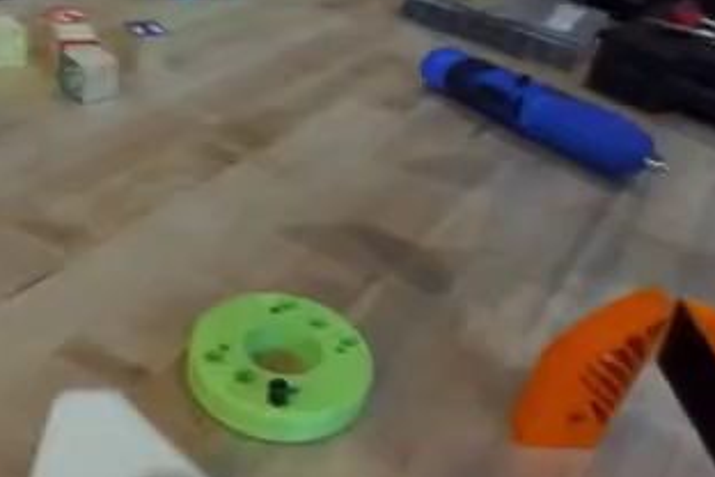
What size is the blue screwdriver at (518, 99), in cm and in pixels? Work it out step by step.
Actual size ≈ 21.2 cm
Endpoints: (426, 55), (661, 169)
Size in pixels = sqrt((661 - 426)^2 + (169 - 55)^2) = 261 px
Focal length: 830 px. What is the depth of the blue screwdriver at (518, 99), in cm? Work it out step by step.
Distance = focal length * actual size / size in pixels = 830 * 21.2 / 261 = 67.4 cm
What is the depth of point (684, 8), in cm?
84.3
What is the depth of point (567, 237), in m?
0.566
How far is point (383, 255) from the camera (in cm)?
51.1
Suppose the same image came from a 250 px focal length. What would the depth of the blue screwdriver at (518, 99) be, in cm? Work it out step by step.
Distance = focal length * actual size / size in pixels = 250 * 21.2 / 261 = 20.3 cm
